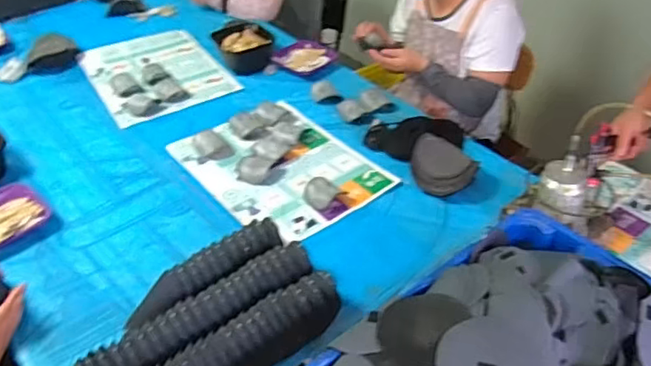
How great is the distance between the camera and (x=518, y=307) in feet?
2.88

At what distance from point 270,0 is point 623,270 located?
1662 millimetres

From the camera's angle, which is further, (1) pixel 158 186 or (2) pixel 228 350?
(1) pixel 158 186

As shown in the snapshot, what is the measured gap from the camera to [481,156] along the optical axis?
1.51 metres

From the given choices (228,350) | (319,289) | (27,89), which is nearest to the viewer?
(228,350)

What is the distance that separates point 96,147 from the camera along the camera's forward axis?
1.59 m

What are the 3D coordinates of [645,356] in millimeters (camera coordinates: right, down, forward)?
(497, 269, 856)

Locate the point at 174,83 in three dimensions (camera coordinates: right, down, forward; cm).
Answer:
(-47.6, -31.5, 183.3)

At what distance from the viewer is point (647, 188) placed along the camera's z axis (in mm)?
1417

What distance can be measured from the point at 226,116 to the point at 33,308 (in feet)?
2.41

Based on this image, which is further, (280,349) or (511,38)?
(511,38)

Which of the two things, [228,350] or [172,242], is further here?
[172,242]

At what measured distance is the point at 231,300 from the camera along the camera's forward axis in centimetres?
105.2

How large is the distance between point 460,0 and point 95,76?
46.50 inches

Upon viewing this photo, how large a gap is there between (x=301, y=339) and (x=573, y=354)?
46.8 cm

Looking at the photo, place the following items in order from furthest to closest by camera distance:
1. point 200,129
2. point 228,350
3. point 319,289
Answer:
point 200,129 > point 319,289 > point 228,350

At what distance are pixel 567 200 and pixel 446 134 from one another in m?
0.41

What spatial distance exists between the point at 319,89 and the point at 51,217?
2.743 feet

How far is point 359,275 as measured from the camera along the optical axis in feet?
3.92

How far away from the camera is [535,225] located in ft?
3.54

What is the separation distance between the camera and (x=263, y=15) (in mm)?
2202

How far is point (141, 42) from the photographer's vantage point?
2.08m

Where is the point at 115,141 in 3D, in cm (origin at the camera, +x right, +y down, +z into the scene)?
(-58.8, -11.5, 162.0)
